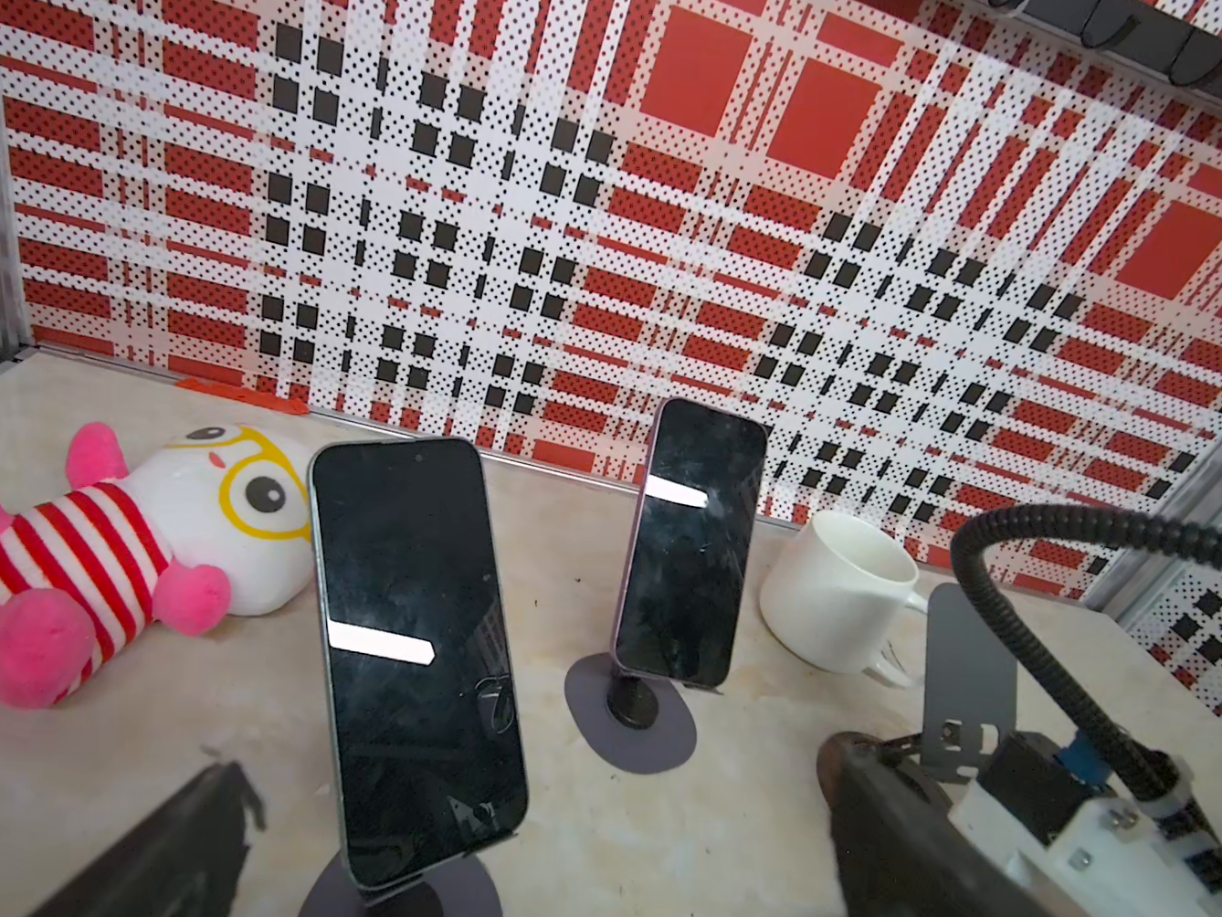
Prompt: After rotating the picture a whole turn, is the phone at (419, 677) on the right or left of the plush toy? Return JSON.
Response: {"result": "right"}

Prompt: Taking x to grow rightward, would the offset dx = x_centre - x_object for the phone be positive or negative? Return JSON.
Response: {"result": "positive"}

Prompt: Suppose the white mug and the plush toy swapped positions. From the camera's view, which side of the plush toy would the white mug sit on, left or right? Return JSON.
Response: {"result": "left"}

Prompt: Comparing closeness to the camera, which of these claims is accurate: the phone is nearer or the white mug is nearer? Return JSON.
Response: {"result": "the phone is nearer"}

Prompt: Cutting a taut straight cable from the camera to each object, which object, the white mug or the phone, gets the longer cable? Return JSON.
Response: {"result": "the white mug"}

